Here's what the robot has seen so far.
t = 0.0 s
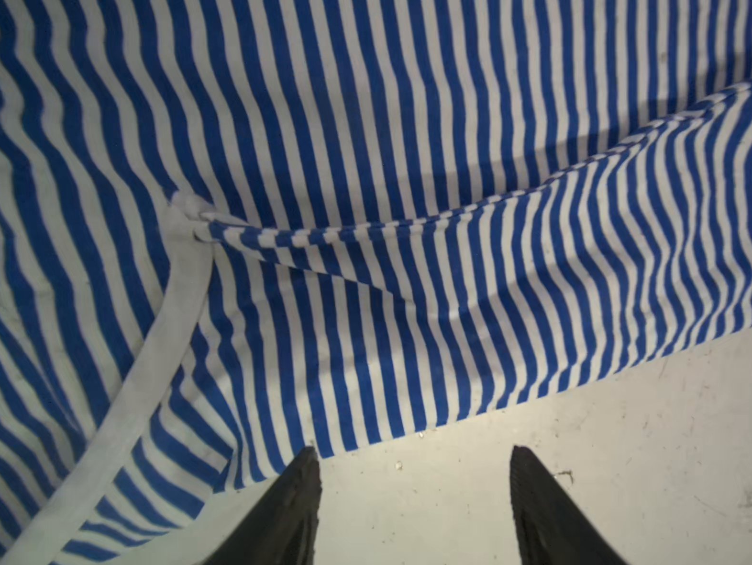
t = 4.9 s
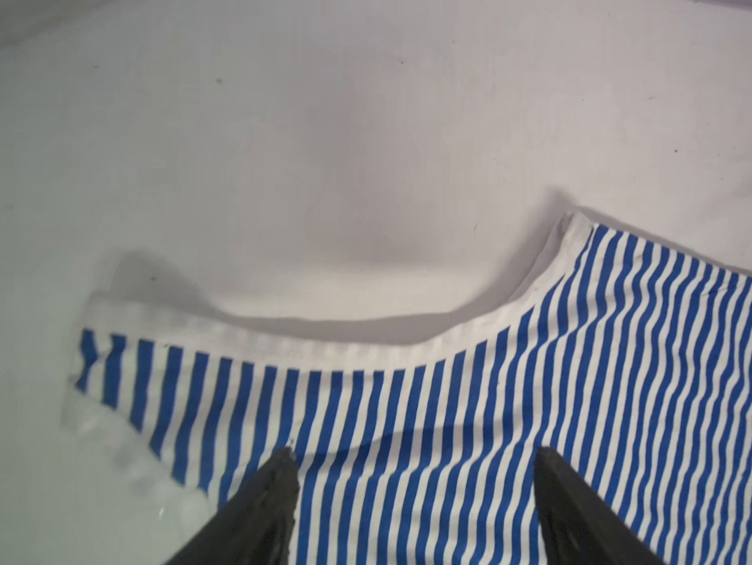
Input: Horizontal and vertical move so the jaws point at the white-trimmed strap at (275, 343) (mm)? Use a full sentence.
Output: For a straight-on approach to the white-trimmed strap at (275, 343), shift the end effector 65mm left and 1mm up.
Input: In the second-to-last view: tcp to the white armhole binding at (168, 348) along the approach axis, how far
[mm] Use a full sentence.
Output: Measured along the approach axis, the fingertips are short of the white armhole binding at (168, 348) by 37mm.
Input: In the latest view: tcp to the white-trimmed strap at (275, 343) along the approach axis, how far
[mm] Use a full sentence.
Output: The gripper's remaining advance to be level with the white-trimmed strap at (275, 343) is 54mm.
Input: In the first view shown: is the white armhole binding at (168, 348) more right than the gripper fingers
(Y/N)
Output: N
